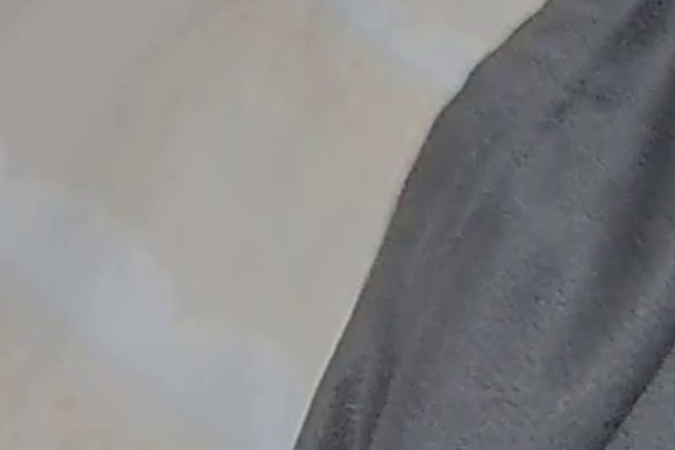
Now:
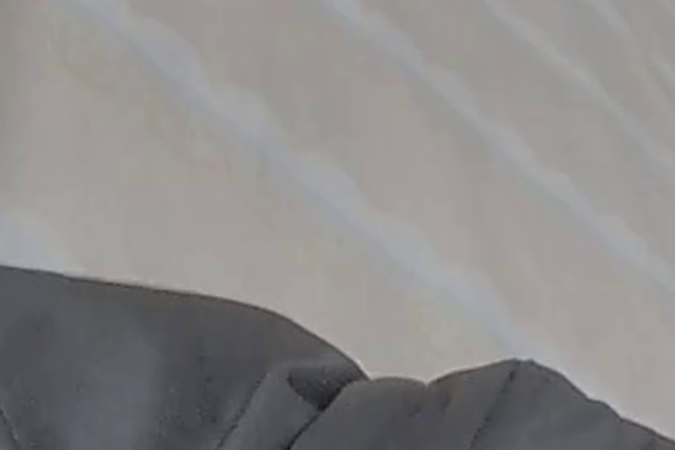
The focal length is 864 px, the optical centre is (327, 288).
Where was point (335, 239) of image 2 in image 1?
out of view
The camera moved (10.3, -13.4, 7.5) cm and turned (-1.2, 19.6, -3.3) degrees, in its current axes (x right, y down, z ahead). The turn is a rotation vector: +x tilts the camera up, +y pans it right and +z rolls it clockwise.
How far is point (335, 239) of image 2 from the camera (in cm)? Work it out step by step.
In image 1: out of view, so can't triangulate
Depth ≈ 23.1 cm
